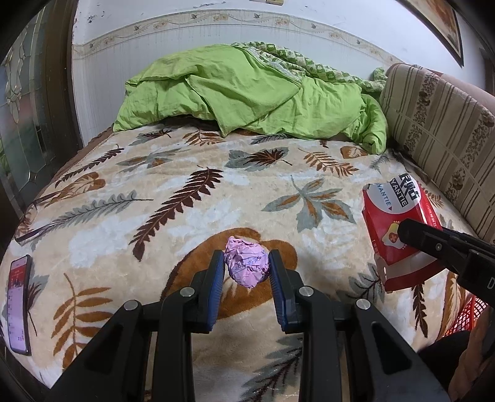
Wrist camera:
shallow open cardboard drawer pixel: not in frame
the leaf-patterned blanket at x=173, y=198 z-depth (cm): 29.3
grip width for the crumpled pink paper ball (cm): 2.7
